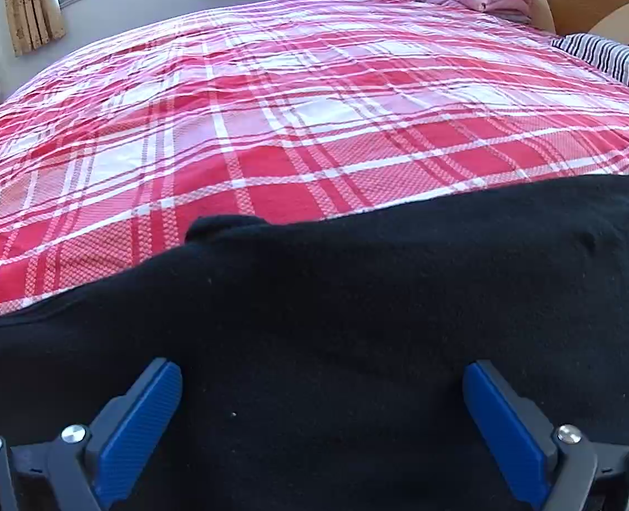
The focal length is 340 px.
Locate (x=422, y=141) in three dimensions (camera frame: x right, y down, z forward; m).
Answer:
(0.072, -0.077, 0.211)

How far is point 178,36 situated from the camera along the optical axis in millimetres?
563

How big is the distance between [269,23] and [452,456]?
0.733m

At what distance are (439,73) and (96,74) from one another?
526mm

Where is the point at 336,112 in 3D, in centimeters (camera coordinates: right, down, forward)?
(1.7, -10.8, 24.1)

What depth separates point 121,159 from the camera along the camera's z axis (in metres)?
0.210

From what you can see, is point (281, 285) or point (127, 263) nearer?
point (281, 285)

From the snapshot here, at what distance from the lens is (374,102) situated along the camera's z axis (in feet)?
0.837

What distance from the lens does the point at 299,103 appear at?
0.833ft

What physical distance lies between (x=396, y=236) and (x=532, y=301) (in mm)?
63

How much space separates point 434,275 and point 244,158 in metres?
0.132

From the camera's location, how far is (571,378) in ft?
0.313

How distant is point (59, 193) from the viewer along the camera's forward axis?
0.189 m

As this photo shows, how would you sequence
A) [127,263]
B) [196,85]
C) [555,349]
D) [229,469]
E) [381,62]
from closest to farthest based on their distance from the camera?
[229,469], [555,349], [127,263], [196,85], [381,62]

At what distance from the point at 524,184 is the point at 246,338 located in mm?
155

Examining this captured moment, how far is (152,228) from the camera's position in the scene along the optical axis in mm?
156

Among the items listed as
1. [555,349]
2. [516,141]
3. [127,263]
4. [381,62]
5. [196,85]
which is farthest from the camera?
[381,62]

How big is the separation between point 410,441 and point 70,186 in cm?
25.0

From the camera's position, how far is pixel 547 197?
14.7cm

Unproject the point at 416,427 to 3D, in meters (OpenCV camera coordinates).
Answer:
(0.031, 0.053, 0.092)

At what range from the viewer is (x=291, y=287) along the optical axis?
117 mm

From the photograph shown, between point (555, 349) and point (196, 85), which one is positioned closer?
point (555, 349)
